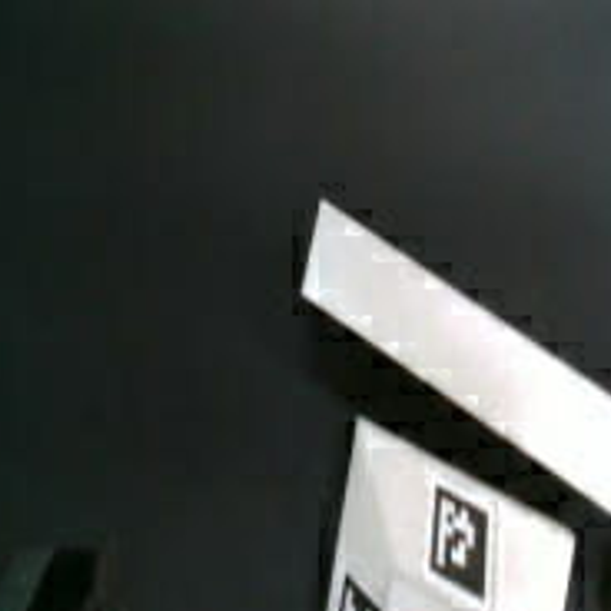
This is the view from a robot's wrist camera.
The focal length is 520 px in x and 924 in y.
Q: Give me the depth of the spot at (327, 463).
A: about 8.4 inches
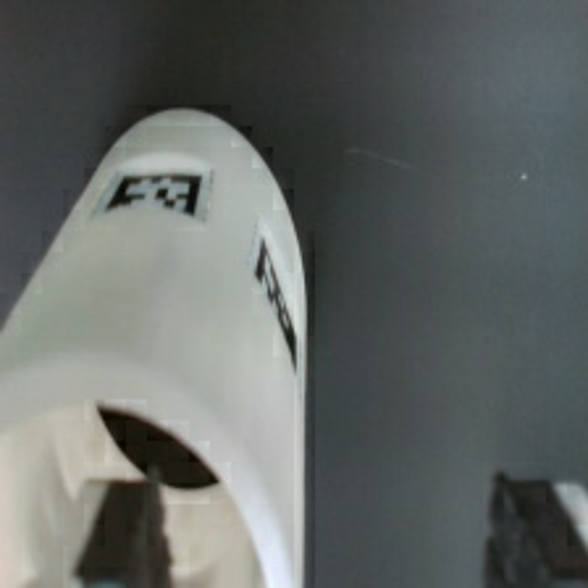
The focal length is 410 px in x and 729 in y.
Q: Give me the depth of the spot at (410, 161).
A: about 6.3 inches
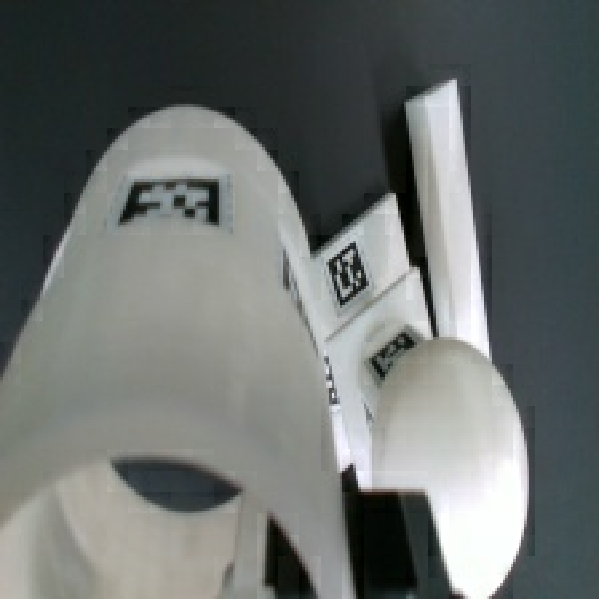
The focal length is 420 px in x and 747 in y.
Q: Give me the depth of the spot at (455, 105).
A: about 10.0 inches
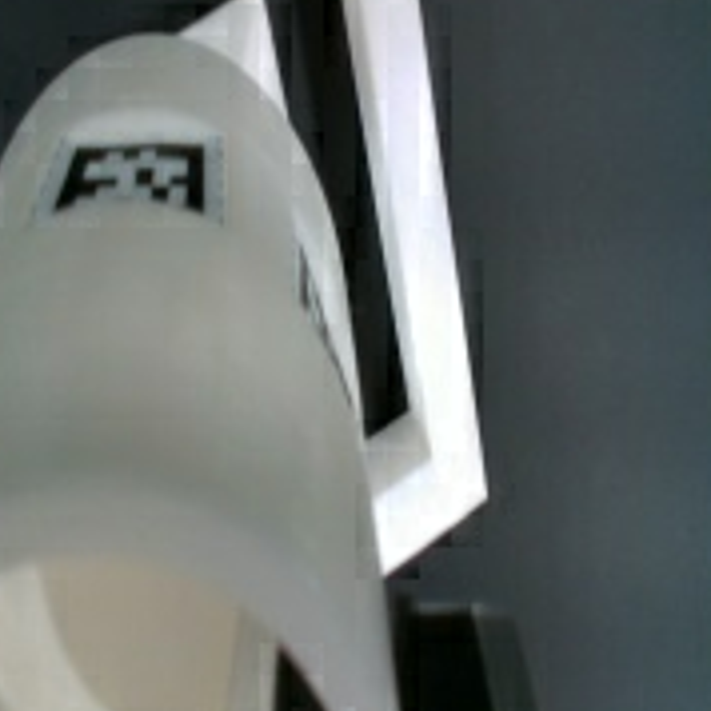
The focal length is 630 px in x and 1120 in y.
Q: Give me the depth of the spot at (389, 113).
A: about 8.7 inches
